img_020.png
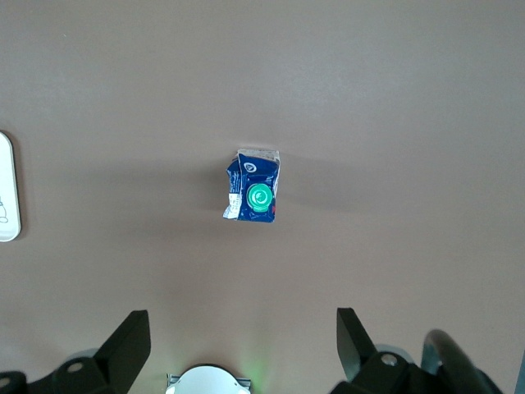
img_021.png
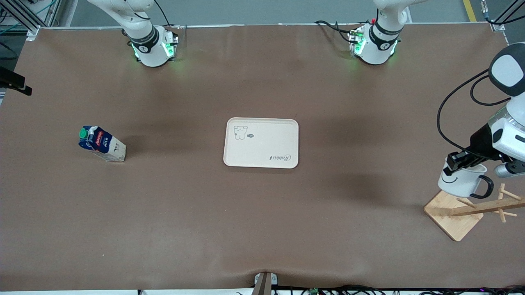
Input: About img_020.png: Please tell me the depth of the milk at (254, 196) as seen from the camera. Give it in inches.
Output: 15.5 in
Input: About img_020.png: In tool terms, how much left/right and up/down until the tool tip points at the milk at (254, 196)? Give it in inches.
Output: right 0.0 in, up 1.4 in
